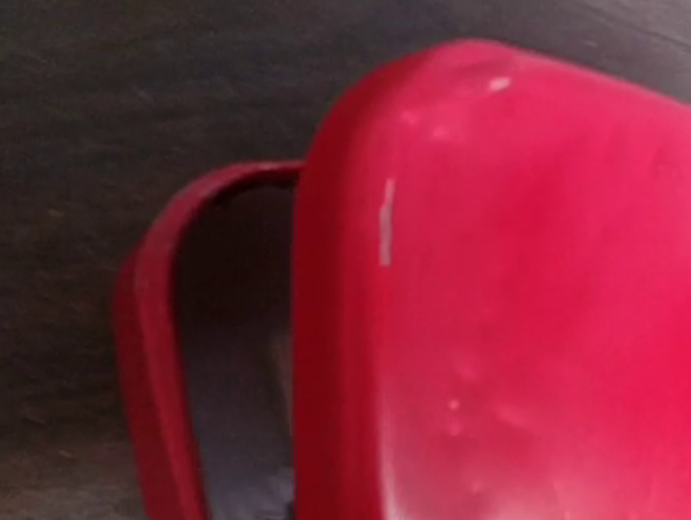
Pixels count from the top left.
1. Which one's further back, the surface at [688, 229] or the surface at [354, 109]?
the surface at [688, 229]
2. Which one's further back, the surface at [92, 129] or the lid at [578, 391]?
the surface at [92, 129]
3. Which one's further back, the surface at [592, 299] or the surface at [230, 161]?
the surface at [230, 161]
